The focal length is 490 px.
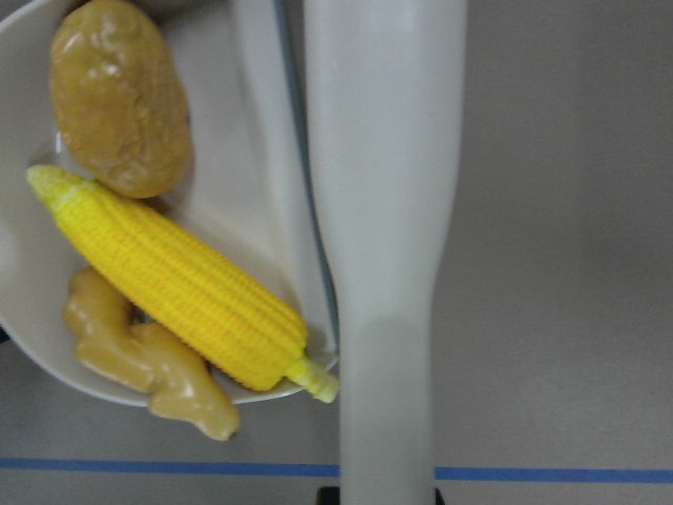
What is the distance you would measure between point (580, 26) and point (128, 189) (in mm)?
237

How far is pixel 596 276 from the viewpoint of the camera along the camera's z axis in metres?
0.266

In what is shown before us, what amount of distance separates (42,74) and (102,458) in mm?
274

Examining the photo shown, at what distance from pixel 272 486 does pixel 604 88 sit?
32.4cm

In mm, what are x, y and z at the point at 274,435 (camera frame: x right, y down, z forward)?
(-43, 126, 333)

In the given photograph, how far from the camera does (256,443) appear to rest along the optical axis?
338 mm

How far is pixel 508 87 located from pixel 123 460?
36.3 centimetres

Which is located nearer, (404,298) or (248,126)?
(404,298)

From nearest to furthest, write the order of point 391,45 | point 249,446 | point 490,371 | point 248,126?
point 391,45 < point 248,126 < point 490,371 < point 249,446

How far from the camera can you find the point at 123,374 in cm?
26.3

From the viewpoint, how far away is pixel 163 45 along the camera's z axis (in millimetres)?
239

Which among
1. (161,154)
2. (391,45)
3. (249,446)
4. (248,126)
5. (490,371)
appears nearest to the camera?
(391,45)

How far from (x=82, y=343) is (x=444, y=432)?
0.223 metres

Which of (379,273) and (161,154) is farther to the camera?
(161,154)

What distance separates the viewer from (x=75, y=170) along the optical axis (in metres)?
0.278

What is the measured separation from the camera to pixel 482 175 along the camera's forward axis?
0.259 meters

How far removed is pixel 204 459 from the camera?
1.150 feet

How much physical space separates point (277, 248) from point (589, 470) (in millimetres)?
238

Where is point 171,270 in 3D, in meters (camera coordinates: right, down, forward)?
(-0.087, 0.011, 0.256)

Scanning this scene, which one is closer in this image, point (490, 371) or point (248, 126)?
point (248, 126)

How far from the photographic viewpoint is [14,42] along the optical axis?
238 mm

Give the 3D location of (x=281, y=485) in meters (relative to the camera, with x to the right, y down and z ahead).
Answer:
(-0.040, 0.167, 0.346)

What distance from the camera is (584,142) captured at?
246 millimetres
